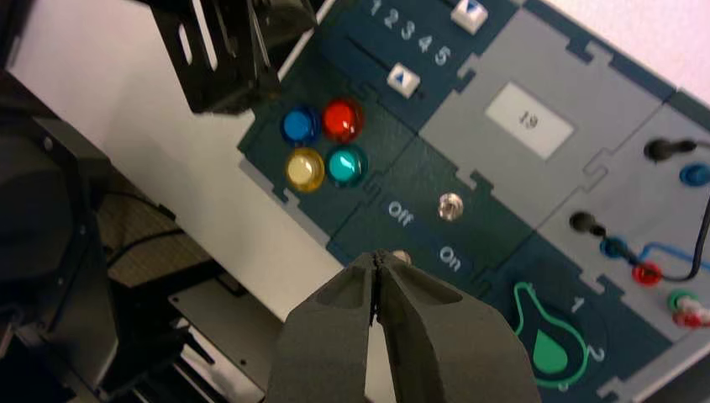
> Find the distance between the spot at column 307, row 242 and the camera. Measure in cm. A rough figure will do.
Around 35 cm.
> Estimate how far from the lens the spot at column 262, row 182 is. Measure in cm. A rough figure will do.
Around 28 cm.
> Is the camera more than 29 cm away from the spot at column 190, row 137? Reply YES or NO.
YES.
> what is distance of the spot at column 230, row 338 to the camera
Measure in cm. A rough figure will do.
Around 53 cm.
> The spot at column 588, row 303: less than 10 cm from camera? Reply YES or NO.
NO.
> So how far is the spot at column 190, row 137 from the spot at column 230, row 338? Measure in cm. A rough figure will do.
Around 31 cm.
